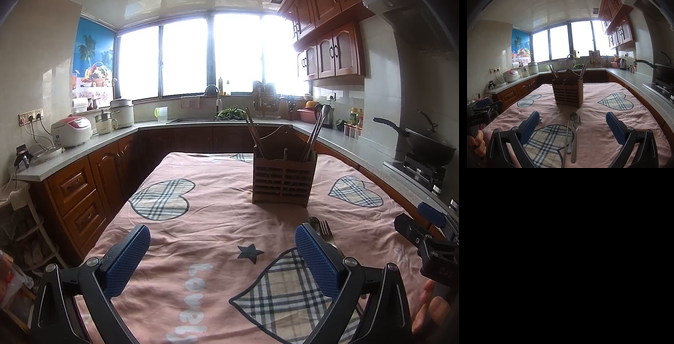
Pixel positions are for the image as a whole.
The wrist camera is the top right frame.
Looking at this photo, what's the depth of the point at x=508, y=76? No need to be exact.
42 inches.
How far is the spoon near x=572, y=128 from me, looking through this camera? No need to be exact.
10 inches.
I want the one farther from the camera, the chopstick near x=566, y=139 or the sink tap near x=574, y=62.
The sink tap.
